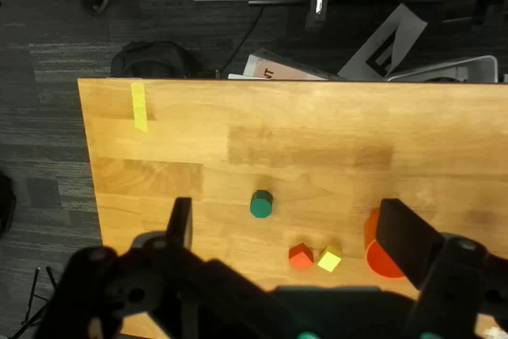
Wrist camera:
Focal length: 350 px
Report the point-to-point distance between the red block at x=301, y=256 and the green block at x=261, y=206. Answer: The distance is about 0.126 meters.
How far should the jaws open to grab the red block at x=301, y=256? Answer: 0.045 meters
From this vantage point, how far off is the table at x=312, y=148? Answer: Somewhere near 0.584 meters.
